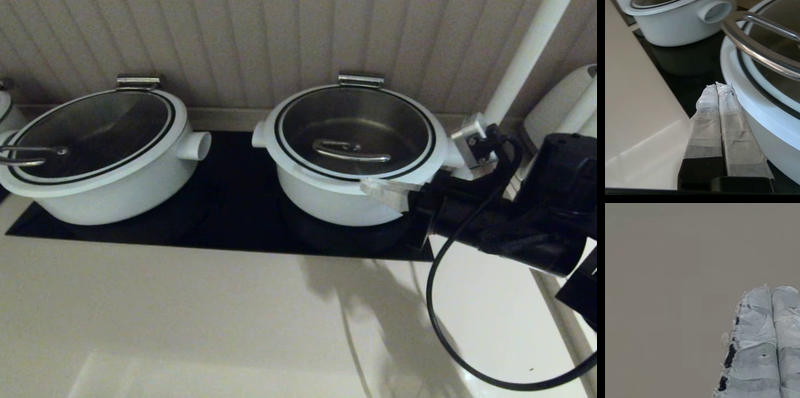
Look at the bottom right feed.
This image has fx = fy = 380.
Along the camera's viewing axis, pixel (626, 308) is 272 millimeters out.
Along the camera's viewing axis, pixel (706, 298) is 270 millimeters out.
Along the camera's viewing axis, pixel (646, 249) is 302 millimeters out.
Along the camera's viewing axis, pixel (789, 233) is 297 millimeters out.
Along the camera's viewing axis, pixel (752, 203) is 319 millimeters out.
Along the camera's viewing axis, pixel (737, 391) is 89 millimeters out.
